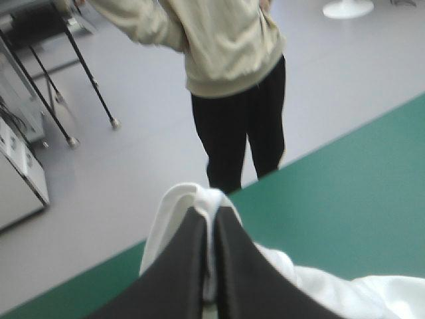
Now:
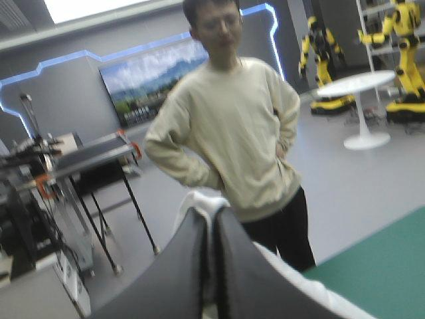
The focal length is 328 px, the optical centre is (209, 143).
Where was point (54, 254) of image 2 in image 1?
out of view
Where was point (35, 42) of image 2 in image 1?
out of view
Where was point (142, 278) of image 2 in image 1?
on the gripper
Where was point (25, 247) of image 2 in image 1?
out of view
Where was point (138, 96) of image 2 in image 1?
out of view
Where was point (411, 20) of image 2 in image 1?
out of view
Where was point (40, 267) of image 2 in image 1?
out of view
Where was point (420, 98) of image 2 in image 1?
out of view
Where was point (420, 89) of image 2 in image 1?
out of view
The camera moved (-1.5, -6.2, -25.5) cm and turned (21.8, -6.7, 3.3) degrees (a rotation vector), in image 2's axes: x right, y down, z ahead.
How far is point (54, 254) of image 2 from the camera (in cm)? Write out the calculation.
Same point in image 1: out of view, so can't triangulate
Depth by eye ≈ 226.2 cm
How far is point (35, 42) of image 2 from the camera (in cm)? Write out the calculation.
Same point in image 1: out of view, so can't triangulate
Depth by eye ≈ 485.4 cm
